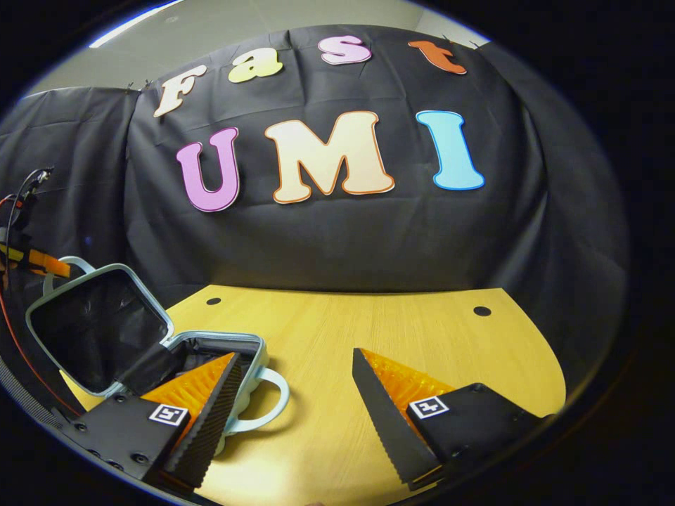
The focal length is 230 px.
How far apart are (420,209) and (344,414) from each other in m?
0.62

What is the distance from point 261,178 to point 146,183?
0.56m

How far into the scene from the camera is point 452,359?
39.5 cm

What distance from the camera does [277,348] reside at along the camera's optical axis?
44.9 centimetres

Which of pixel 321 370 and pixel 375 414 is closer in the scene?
pixel 375 414

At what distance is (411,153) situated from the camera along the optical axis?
613 millimetres

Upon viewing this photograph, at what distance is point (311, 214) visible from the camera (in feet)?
2.21

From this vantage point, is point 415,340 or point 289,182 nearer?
point 415,340

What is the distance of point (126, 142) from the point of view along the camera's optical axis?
60.6 cm

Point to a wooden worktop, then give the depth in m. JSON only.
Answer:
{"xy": [377, 337], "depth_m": 0.498}

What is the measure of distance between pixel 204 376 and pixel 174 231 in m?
0.84

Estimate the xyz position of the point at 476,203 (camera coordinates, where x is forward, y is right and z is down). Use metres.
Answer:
(0.626, 0.465, -0.181)

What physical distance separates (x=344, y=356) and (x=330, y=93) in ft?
2.84

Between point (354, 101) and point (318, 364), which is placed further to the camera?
point (354, 101)

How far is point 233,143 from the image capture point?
61.4cm

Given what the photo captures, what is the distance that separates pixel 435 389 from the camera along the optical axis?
9.2cm

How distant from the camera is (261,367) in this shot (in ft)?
1.08

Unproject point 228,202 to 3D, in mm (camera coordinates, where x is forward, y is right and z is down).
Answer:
(666, -352, -193)
